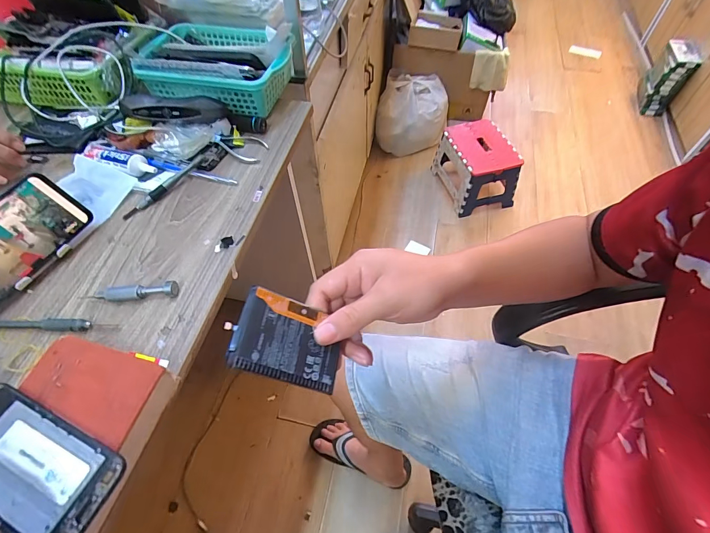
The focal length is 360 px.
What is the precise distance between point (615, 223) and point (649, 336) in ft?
3.095

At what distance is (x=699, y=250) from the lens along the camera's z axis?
0.881 feet

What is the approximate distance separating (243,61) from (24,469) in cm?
53.9

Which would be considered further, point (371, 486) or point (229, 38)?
point (371, 486)

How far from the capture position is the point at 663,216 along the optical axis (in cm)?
30.7

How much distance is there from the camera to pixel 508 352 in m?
0.511

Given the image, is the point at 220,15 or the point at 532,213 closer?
the point at 220,15

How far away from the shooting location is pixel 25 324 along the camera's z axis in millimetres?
383

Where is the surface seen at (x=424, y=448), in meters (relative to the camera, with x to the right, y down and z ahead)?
(0.098, 0.255, 0.510)

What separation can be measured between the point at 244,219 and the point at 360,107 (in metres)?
0.955

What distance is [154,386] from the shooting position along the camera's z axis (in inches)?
12.50

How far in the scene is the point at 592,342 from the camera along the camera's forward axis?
111.7 centimetres

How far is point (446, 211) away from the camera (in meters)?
1.415

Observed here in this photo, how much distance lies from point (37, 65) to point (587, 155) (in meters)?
1.861

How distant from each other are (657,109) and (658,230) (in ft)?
6.011

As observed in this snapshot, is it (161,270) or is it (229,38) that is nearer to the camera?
(161,270)

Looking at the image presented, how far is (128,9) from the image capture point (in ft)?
2.021

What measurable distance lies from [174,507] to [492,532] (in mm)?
796

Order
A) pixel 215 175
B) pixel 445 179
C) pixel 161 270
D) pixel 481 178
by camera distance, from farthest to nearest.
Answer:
1. pixel 445 179
2. pixel 481 178
3. pixel 215 175
4. pixel 161 270

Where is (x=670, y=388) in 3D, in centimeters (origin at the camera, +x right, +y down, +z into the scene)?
(24.1, 9.3, 27.7)

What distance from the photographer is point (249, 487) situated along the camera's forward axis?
93.6 cm

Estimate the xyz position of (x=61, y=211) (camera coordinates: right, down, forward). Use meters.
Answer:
(-0.345, -0.064, 0.426)

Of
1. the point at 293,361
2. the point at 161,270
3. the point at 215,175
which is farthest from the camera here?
the point at 215,175
